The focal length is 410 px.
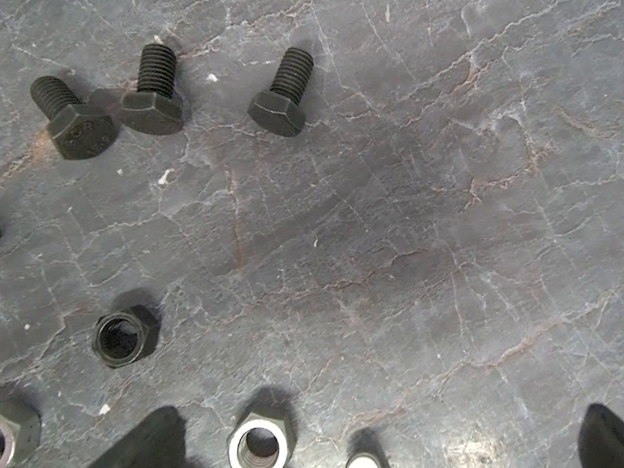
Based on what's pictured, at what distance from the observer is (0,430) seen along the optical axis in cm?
18.9

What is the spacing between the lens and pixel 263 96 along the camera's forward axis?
16.9 cm

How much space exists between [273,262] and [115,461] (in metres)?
0.108

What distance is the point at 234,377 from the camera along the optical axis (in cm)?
18.9

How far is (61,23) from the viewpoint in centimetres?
20.5

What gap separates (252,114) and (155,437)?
121mm

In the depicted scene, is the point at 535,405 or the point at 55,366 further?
the point at 55,366

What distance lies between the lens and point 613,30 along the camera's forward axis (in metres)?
0.170

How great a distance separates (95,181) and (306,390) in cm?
12.7

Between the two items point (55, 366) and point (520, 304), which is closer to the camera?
point (520, 304)

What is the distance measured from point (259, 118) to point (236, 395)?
0.111 metres

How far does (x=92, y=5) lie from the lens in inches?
8.01

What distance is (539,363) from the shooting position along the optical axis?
0.563 feet

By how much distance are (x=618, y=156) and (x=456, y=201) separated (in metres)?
0.080

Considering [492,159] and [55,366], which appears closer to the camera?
[492,159]

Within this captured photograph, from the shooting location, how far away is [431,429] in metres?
0.177

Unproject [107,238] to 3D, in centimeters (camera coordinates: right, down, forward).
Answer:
(-8.7, 0.1, 19.9)

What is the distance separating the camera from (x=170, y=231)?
0.641 feet

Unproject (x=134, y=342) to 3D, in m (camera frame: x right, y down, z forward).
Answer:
(-0.073, 0.042, 0.194)

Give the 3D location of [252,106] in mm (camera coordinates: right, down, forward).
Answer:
(-23, -50, 173)

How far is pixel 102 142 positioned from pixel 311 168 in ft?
0.297
